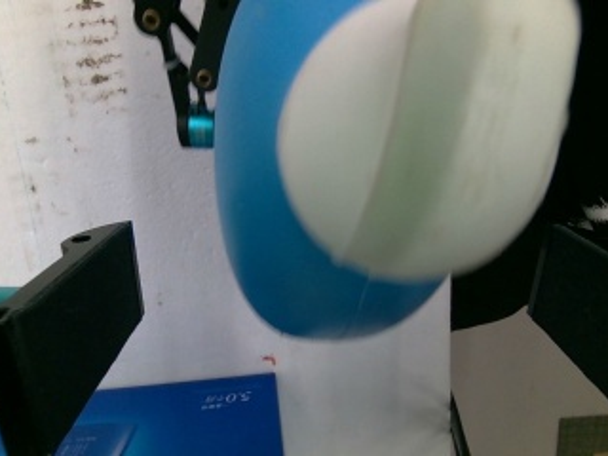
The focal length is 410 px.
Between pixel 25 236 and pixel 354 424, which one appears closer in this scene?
pixel 25 236

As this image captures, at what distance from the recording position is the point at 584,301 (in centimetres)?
8.4

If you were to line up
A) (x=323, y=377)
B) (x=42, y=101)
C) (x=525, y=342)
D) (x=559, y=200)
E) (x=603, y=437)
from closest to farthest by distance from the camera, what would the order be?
(x=42, y=101)
(x=323, y=377)
(x=559, y=200)
(x=525, y=342)
(x=603, y=437)

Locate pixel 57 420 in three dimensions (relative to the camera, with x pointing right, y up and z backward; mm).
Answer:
(-41, -32, -68)

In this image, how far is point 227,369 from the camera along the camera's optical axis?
31.4 centimetres

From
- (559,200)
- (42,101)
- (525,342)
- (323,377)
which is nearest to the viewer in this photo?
(42,101)

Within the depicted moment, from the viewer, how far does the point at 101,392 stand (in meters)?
0.30

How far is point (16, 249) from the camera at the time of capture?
0.919ft

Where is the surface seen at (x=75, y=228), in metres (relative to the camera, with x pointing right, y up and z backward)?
(-0.159, -0.001, -0.282)

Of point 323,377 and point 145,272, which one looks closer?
point 145,272

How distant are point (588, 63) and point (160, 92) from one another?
32.5cm

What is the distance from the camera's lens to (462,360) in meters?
1.09

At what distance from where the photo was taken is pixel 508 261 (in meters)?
0.40

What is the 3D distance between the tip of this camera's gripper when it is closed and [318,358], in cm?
22.9

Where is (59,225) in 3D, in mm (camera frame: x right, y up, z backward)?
(-168, 2, -281)

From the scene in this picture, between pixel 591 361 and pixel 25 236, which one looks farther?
pixel 25 236

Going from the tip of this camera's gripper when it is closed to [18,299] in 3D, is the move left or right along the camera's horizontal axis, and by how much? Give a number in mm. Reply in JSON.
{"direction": "left", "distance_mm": 54}

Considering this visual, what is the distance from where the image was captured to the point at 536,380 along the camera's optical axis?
3.707 feet

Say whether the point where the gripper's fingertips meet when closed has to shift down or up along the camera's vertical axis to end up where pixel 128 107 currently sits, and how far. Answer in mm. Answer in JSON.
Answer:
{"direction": "up", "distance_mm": 88}

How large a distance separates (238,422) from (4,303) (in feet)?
0.74

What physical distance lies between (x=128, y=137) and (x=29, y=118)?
6.3 centimetres

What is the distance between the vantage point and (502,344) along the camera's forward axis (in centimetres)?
109.4

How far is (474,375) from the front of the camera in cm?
111.0

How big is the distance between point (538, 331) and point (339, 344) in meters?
1.00

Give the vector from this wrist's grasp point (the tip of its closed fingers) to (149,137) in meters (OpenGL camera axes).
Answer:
(-0.113, 0.069, -0.164)

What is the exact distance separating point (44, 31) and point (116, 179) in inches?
4.00

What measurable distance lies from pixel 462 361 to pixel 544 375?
0.796ft
